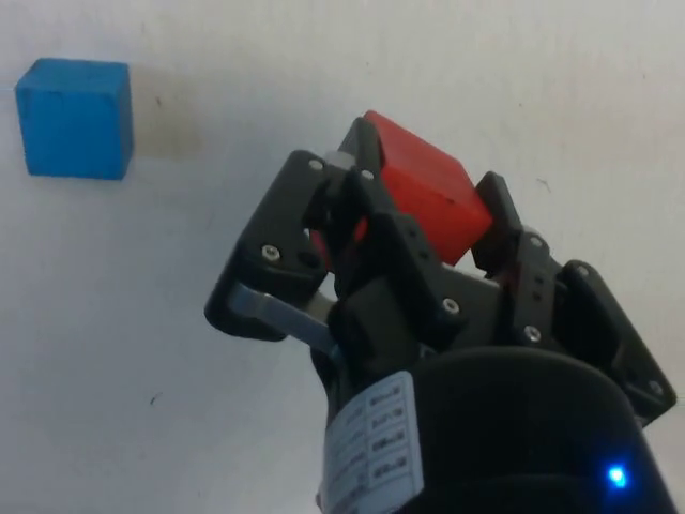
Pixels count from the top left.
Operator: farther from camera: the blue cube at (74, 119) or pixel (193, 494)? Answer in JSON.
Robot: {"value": "pixel (193, 494)"}
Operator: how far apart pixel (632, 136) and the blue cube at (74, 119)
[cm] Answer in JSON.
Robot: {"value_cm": 34.5}
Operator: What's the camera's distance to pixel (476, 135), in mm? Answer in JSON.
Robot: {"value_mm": 424}
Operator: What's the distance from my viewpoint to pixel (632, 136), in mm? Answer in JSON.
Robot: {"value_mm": 437}
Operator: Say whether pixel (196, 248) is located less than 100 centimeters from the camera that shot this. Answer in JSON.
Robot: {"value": true}
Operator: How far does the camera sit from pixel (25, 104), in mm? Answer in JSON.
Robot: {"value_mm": 333}
